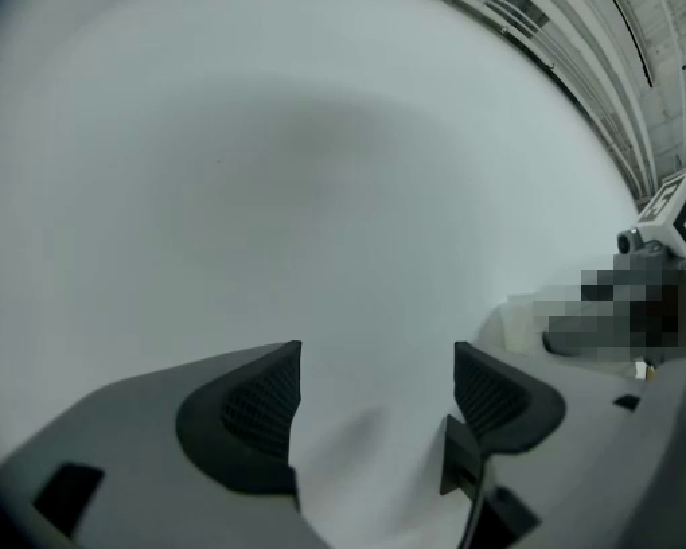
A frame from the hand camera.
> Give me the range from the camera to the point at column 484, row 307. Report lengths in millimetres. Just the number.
160
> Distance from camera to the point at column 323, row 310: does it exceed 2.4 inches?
yes
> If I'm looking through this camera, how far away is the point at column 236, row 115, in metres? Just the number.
0.139
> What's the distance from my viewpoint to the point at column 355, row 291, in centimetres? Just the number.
14.2
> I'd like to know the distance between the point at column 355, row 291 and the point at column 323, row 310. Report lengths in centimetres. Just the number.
2.5
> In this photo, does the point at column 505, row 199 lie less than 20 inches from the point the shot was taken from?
yes
